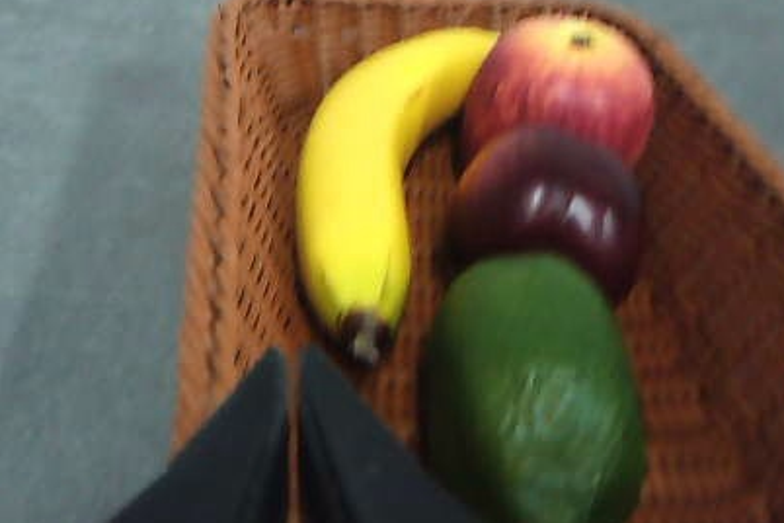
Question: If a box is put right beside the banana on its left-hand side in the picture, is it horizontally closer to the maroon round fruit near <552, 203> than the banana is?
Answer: no

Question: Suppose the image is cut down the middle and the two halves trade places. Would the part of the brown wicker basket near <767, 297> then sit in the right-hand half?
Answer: no

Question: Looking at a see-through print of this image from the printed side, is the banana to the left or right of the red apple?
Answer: left

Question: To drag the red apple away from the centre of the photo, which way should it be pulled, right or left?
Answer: right

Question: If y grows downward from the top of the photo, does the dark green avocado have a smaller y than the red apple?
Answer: no

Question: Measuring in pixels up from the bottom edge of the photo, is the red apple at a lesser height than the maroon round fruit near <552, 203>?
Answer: no

